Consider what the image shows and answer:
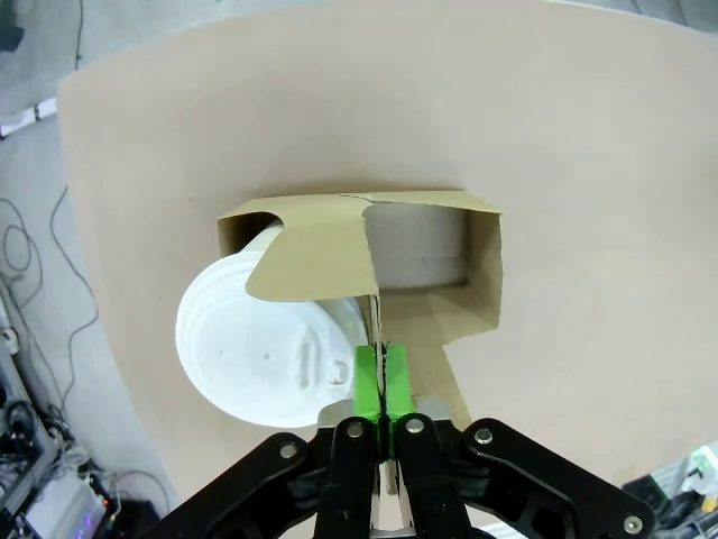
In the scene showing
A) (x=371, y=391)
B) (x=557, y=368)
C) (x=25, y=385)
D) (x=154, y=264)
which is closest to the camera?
(x=371, y=391)

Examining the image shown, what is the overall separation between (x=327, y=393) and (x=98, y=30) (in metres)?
1.473

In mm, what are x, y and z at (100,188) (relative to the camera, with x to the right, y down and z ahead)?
(-239, -81, 319)

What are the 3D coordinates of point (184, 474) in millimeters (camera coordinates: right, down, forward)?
(-209, 239, 418)

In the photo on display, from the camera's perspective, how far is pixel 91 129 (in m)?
0.302

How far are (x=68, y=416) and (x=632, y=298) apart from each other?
6.849 feet

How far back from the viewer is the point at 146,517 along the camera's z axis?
154.0 centimetres

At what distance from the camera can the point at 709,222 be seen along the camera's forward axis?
0.339 meters

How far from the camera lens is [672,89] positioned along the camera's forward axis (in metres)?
0.297

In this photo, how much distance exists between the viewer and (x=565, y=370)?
38.4cm

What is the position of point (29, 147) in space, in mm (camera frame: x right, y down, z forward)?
(-1245, -483, 1121)

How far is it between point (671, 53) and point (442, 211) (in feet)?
1.032

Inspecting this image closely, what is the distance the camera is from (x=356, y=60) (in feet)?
0.969

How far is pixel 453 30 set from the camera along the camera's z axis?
28.8cm

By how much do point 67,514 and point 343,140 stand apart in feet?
7.065

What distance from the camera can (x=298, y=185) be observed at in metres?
0.325

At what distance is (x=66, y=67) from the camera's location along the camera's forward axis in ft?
3.353

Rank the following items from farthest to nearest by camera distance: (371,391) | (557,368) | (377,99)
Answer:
(557,368)
(377,99)
(371,391)

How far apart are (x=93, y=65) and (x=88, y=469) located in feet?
6.760

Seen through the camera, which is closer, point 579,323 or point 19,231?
point 579,323

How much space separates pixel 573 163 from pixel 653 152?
0.103m

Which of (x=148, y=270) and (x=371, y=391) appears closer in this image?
(x=371, y=391)

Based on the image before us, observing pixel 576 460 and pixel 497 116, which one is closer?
pixel 497 116
